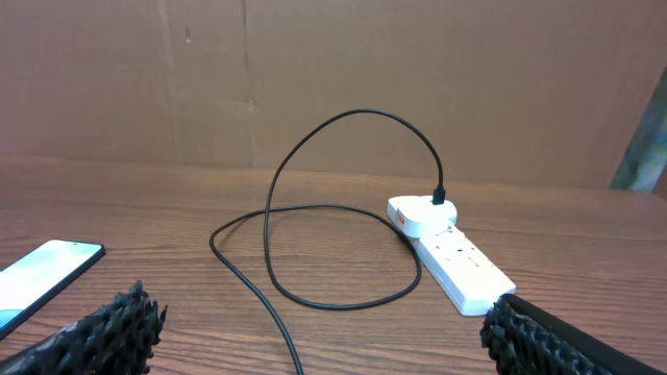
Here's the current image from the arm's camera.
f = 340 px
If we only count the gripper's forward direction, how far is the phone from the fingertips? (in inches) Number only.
8.3
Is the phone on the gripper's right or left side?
left
